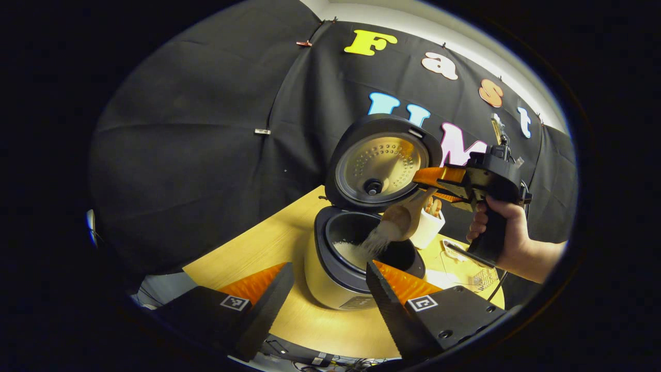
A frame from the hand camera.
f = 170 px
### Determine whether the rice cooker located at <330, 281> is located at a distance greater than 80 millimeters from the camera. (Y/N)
Y

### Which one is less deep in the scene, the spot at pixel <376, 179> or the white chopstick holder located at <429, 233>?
the spot at pixel <376, 179>

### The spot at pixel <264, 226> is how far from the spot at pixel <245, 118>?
591 millimeters

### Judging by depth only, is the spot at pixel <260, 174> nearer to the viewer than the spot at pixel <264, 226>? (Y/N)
N

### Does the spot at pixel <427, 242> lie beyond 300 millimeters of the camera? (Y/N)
Y

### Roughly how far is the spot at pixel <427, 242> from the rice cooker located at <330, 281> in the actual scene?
499 millimeters

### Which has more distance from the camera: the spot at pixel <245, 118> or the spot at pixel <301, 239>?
the spot at pixel <245, 118>

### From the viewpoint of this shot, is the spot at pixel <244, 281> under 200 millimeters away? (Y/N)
Y

